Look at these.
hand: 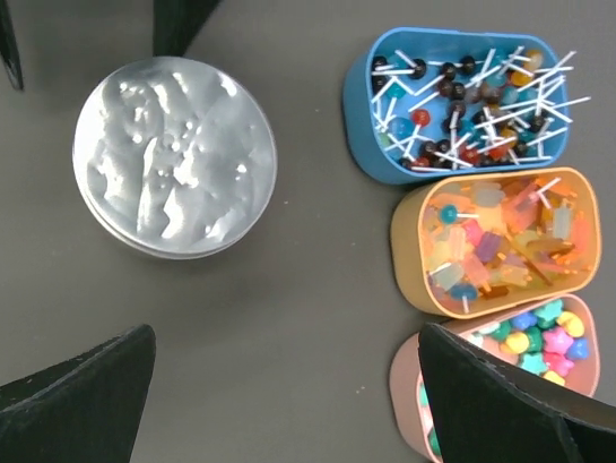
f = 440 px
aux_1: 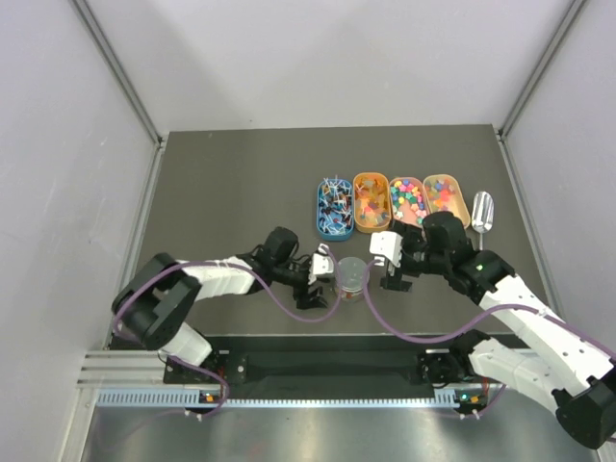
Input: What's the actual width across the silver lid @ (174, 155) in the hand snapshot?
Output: Approx. 0.083 m
